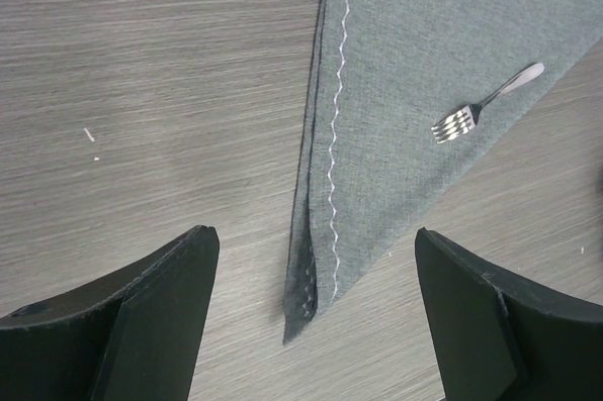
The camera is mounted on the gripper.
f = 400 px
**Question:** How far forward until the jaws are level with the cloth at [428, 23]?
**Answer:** 28.9 cm.

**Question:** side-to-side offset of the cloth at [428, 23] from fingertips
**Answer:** 10.7 cm right.

